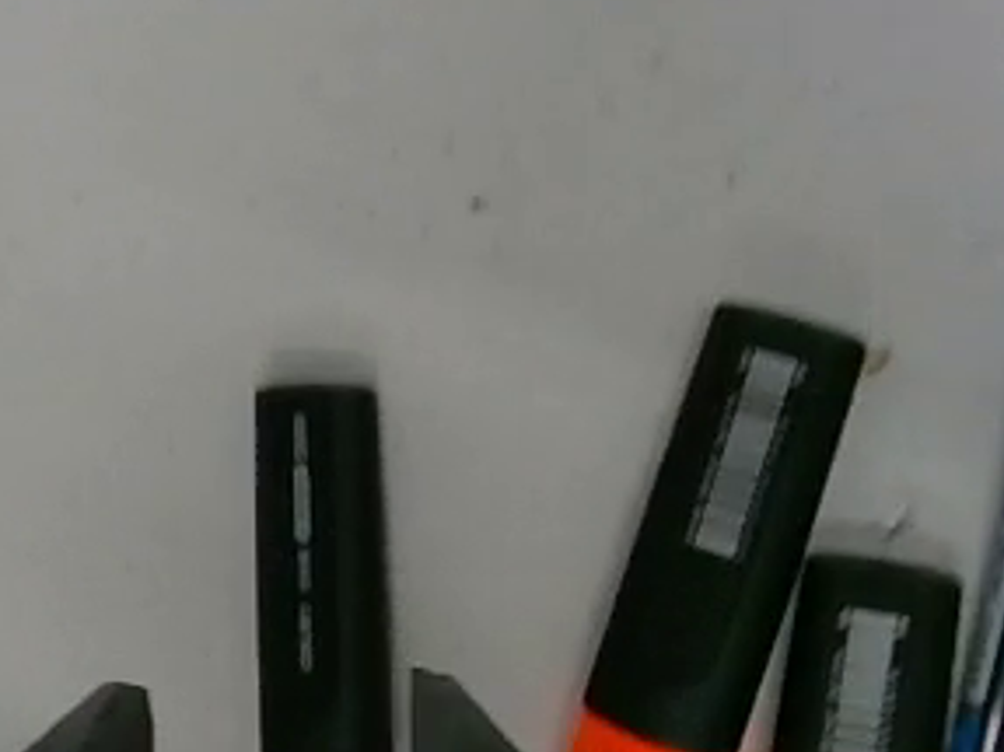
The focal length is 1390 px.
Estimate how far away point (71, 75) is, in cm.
26.7
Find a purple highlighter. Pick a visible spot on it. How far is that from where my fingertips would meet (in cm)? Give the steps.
Where the fingertips would meet: at (279, 706), depth ≈ 14.9 cm
Purple highlighter: at (327, 585), depth ≈ 25.7 cm
Forward = object depth - fingertip depth = 25.7 - 14.9 = 10.8 cm
Right of the fingertips ≈ 0.5 cm
Down from the fingertips ≈ -0.8 cm
Straight-line distance = √(forward² + right² + down²) = √(10.8² + 0.5² + (-0.8)²) = 10.8 cm
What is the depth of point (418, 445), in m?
0.26
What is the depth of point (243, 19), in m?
0.25
